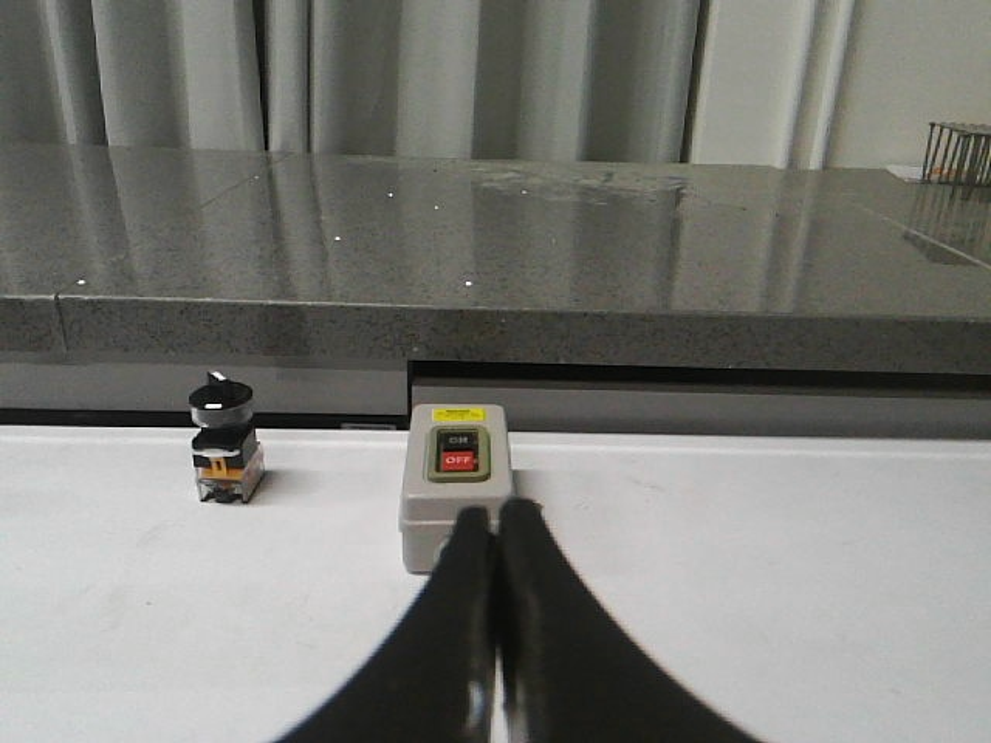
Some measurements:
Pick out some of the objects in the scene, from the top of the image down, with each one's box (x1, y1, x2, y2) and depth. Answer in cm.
black wire basket: [921, 122, 991, 186], 96.5 cm
small black orange device: [189, 372, 265, 503], 43.5 cm
gray switch box: [399, 404, 514, 573], 40.9 cm

